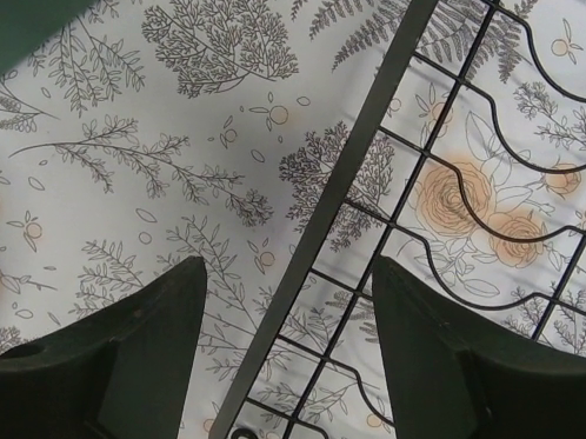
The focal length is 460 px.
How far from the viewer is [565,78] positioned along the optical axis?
229 mm

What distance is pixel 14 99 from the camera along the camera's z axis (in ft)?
0.72

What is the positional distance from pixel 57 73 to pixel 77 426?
0.663 feet

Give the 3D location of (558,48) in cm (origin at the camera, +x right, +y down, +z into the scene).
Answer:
(13.2, -8.5, 22.6)

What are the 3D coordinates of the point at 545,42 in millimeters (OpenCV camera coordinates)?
(125, -88, 226)

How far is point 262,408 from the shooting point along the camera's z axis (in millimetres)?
250

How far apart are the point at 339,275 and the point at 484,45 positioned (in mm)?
136

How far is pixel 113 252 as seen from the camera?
233 millimetres

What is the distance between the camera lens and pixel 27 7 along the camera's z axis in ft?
0.56

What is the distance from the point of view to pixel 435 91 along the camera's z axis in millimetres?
227

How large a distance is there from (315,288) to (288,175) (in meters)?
0.06

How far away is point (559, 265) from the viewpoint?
0.24 m

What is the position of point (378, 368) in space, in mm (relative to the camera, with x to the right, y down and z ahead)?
(46, 80, 249)

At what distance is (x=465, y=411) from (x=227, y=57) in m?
0.19

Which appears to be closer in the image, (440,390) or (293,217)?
(440,390)

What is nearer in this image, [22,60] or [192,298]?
[192,298]

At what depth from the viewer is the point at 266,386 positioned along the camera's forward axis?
24.8cm

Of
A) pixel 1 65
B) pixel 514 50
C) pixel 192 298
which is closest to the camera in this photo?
pixel 192 298

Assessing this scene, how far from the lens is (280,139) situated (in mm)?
227

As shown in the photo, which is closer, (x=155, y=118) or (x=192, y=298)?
(x=192, y=298)

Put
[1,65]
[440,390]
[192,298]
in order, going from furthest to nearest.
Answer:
[1,65] → [192,298] → [440,390]

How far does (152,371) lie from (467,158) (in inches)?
7.59

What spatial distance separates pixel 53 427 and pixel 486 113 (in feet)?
0.75
